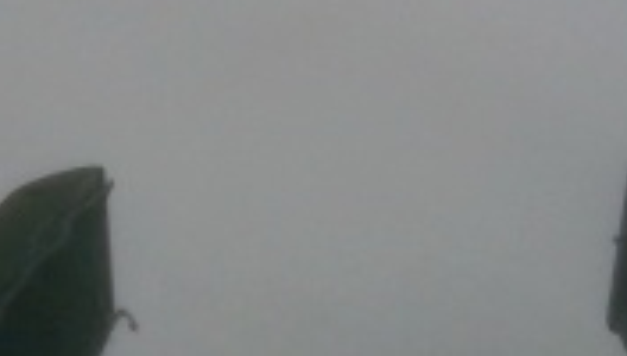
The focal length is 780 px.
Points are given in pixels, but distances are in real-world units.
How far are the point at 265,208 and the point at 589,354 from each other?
88 mm

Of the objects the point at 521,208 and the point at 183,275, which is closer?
the point at 183,275

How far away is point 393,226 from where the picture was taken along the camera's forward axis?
20.7cm

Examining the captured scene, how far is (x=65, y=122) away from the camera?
0.23 meters

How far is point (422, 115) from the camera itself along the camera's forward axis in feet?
0.80

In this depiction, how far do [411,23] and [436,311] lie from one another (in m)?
0.13

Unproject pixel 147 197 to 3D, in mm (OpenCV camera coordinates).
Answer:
(-45, 5, 210)

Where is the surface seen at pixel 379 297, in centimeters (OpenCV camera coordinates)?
(1.6, 2.9, 18.8)

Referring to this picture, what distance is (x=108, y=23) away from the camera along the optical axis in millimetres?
277

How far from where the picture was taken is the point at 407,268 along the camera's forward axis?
0.641 ft

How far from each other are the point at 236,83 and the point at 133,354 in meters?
0.11

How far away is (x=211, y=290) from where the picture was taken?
18.7 cm

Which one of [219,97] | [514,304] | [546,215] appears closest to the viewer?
[514,304]

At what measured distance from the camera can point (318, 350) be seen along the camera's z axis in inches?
6.92

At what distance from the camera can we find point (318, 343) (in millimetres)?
177

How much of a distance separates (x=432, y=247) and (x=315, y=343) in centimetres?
4.4

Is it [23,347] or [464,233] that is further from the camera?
[464,233]

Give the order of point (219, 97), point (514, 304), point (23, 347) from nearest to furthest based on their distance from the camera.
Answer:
point (23, 347) < point (514, 304) < point (219, 97)

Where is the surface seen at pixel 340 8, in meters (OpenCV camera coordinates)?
(0.010, -0.064, 0.292)

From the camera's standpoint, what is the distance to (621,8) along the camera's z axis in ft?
0.99

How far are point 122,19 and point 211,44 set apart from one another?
0.04m

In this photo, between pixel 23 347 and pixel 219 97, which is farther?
pixel 219 97

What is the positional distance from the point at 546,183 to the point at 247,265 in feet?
0.29
